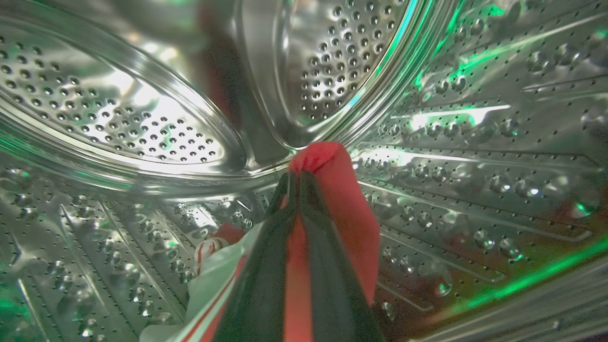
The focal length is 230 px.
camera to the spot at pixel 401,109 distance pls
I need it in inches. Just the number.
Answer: 11.7
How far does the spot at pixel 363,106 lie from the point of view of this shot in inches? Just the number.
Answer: 13.1
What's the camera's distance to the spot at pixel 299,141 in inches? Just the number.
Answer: 14.0
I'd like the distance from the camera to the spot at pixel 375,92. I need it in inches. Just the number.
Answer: 12.6
